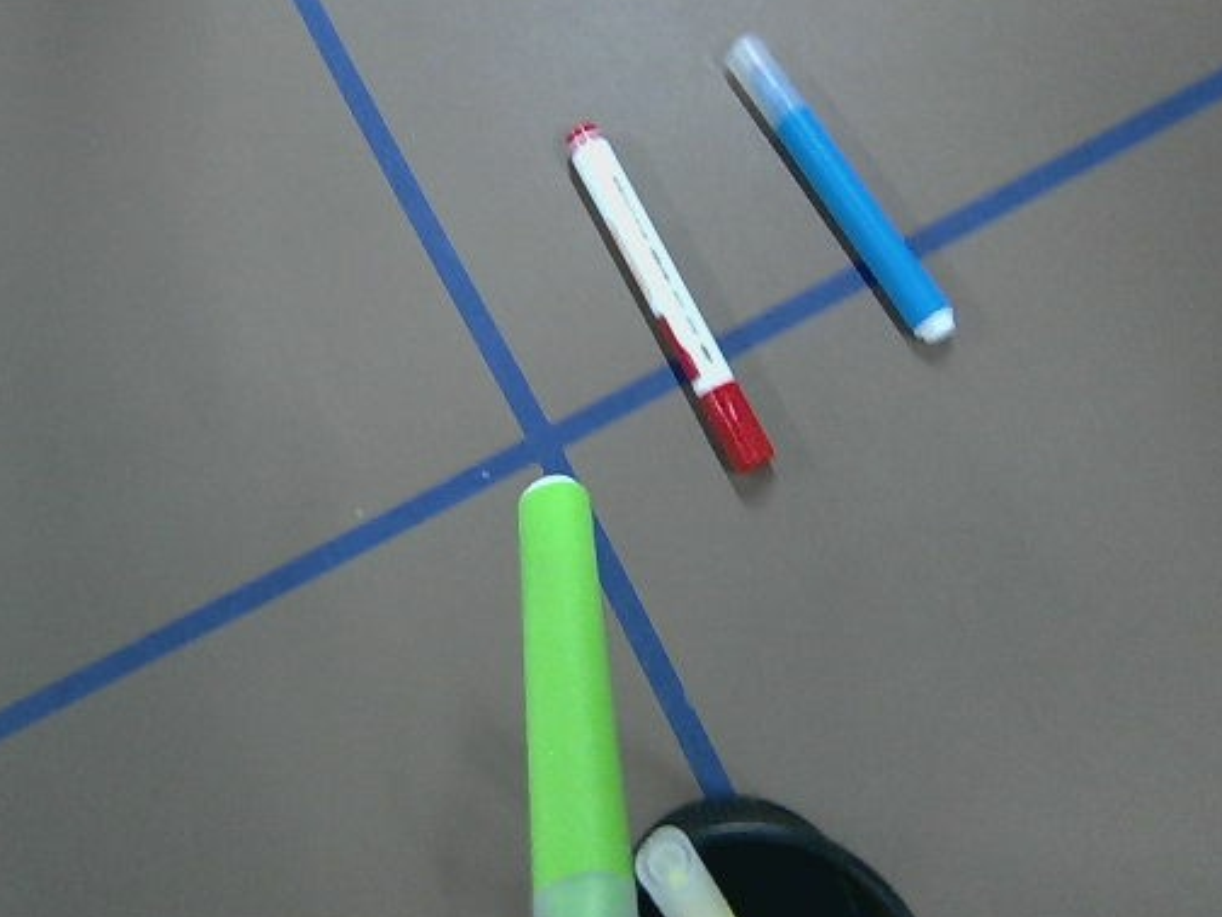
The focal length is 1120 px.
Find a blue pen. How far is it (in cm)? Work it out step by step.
Position in the image: (874, 236)
Edge pixels: (735, 44), (944, 336)
Apparent size = √((944 - 735)² + (336 - 44)²) = 359 px
Actual size ≈ 13.8 cm
Distance from the camera = focal length × actual size / apparent size = 1120 × 13.8 / 359 = 43.1 cm
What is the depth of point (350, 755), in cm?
40.5
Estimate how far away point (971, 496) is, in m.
0.394
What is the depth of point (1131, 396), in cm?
39.4
